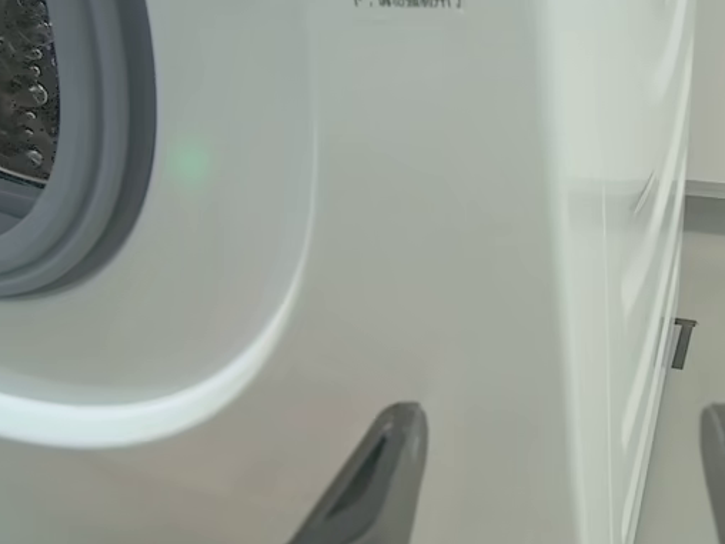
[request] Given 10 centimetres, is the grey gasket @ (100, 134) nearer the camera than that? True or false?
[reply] False.
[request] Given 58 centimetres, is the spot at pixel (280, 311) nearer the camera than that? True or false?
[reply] True.
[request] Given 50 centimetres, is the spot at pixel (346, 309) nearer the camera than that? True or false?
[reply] True.
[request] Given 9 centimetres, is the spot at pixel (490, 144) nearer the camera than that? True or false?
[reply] False.
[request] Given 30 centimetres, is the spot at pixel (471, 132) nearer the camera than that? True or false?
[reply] True.
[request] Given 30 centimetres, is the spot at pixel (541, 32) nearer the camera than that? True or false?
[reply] True.
